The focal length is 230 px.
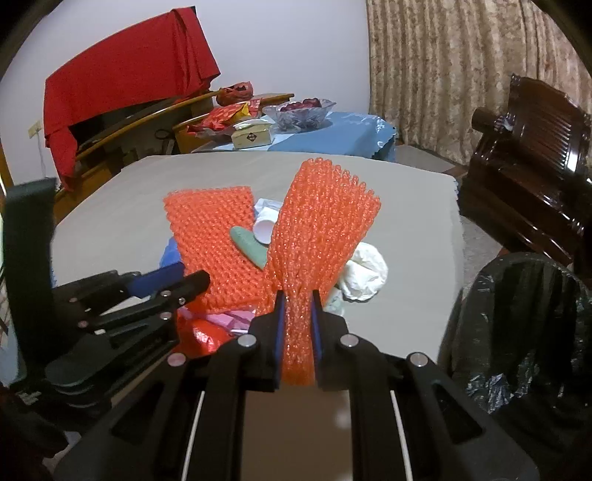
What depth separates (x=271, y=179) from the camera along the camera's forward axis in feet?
1.46

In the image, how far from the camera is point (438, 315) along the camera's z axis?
0.19m

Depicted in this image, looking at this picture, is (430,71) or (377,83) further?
(377,83)

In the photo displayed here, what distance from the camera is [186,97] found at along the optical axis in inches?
39.58

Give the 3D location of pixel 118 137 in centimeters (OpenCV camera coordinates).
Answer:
(-129.0, -76.3, 111.7)

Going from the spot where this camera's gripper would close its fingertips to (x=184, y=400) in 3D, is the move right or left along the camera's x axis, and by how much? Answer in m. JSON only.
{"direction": "left", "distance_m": 0.036}

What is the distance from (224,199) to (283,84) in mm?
1872

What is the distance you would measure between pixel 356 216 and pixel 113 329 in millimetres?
161

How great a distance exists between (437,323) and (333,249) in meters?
0.15

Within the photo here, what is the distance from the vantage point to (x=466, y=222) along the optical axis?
992 mm

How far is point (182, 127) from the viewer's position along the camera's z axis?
1.10m

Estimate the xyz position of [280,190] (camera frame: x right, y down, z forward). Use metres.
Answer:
(-0.031, -0.094, 0.404)

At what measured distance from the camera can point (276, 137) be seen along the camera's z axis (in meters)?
0.69

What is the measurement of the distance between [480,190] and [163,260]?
51.83 inches

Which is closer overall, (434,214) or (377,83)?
(434,214)

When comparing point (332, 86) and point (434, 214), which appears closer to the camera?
point (434, 214)

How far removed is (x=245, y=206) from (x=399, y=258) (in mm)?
192

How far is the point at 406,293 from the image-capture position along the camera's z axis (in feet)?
0.72

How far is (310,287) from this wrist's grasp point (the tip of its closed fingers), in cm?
1.5

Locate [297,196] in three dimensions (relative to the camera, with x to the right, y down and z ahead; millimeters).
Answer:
(0, -30, 147)

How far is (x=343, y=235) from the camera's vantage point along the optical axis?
0.451ft

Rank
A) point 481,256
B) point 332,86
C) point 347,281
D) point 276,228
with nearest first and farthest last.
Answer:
point 276,228 → point 347,281 → point 481,256 → point 332,86

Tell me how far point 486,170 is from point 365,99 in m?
1.76

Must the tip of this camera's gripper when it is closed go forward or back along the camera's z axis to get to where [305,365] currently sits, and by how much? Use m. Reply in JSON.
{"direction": "back", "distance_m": 0.020}

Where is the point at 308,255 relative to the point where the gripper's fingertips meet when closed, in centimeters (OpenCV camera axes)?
(0.5, -3.0, 0.1)

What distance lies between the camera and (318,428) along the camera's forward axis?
5.29 inches

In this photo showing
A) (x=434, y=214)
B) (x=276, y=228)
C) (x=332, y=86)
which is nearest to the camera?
(x=276, y=228)
